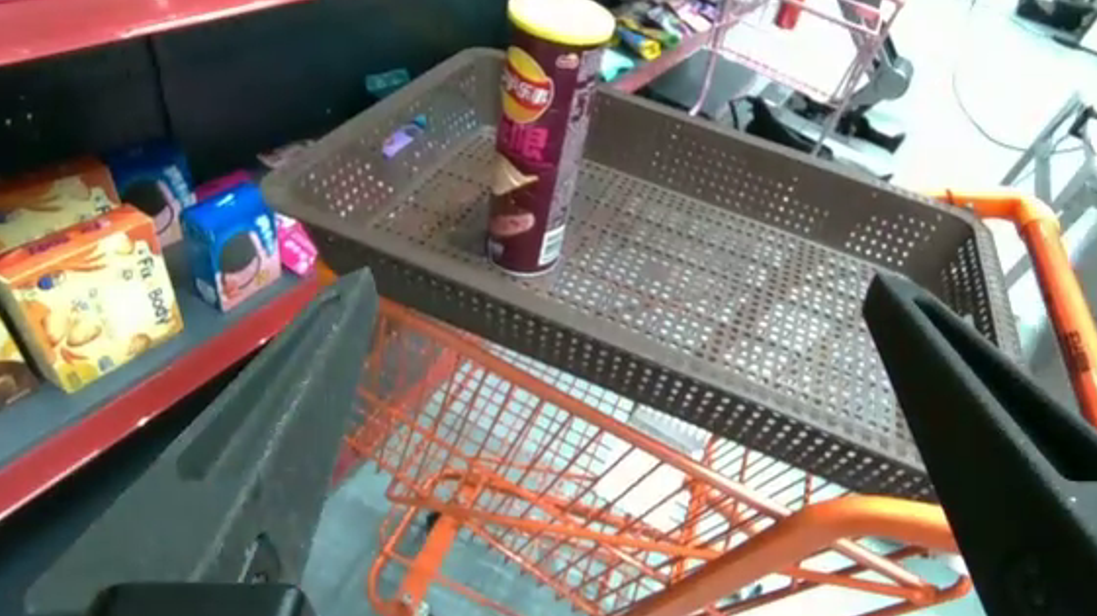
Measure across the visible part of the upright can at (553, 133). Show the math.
Physical span ≈ 6.3 cm
Edges: (497, 128), (584, 137)
Span in pixels = √((584 − 497)² + (137 − 128)²) = 87 px
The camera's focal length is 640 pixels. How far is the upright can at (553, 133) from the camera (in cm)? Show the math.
Distance from the camera = focal length × physical span / span in pixels = 640 × 6.3 / 87 = 46.3 cm
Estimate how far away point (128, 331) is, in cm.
68.4
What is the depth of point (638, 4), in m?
1.62
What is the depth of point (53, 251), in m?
0.59
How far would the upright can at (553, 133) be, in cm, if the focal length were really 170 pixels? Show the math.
Distance from the camera = focal length × physical span / span in pixels = 170 × 6.3 / 87 = 12.3 cm
